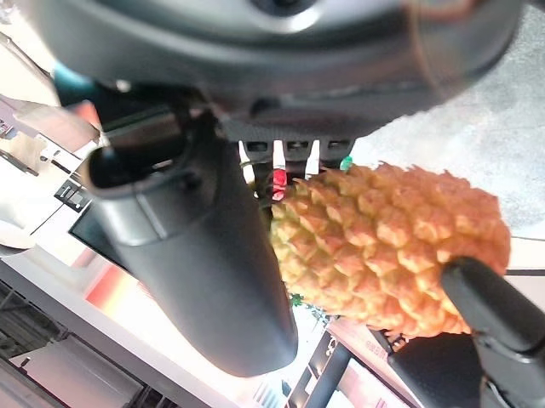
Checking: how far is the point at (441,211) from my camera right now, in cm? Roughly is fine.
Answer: Roughly 13 cm
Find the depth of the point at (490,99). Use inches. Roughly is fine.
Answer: Roughly 22 in
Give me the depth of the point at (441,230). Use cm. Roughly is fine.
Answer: Roughly 12 cm
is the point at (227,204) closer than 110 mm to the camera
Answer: Yes
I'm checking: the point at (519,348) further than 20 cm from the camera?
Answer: No
